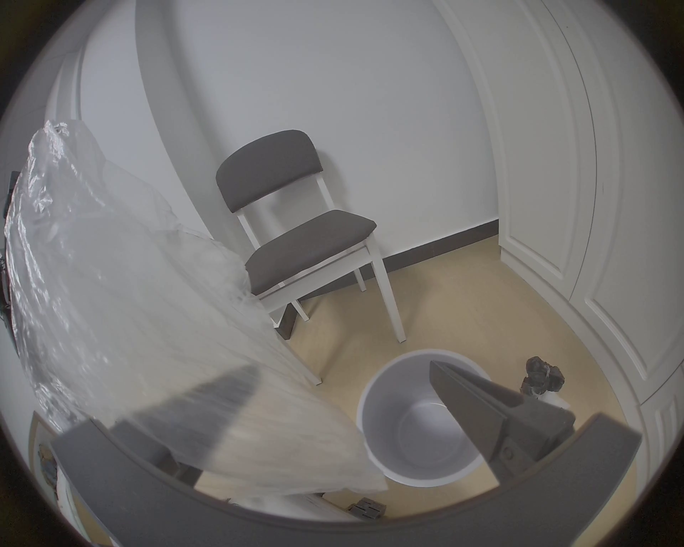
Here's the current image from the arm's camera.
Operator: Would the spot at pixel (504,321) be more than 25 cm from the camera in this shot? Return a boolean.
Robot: True
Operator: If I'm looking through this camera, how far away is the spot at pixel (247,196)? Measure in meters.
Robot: 0.590 m.
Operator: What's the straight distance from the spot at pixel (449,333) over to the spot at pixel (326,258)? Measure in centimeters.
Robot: 48.9 cm.
